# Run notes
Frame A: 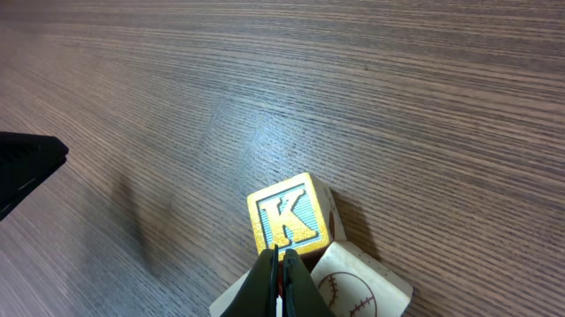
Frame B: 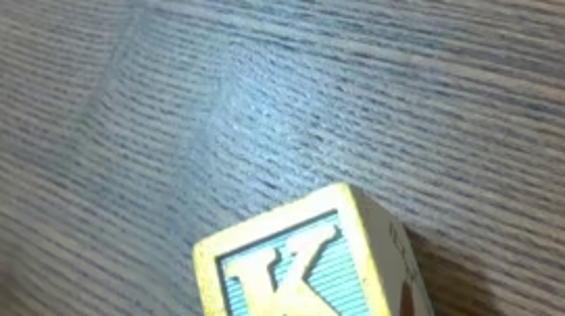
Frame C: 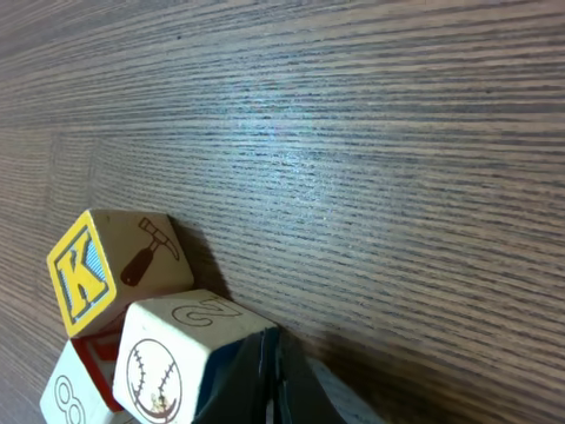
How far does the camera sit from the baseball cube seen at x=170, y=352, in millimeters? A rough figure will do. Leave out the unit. 90
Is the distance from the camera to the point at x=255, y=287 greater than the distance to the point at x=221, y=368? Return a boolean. True
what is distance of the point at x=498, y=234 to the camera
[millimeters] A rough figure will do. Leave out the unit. 81
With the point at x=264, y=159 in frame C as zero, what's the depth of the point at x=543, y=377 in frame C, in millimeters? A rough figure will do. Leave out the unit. -38
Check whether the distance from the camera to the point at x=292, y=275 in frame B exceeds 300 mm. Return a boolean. False
